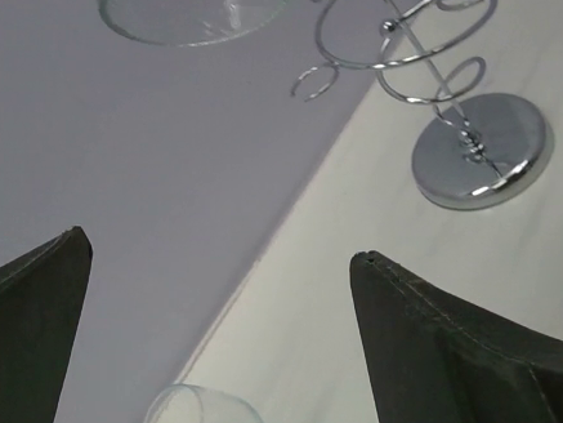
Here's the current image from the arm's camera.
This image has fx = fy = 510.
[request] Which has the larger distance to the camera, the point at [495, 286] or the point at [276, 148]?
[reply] point at [276, 148]
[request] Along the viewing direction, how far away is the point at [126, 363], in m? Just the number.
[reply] 0.637
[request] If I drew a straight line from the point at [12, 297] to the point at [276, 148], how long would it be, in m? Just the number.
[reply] 0.612
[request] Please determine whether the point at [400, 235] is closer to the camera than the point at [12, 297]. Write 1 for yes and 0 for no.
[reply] 0
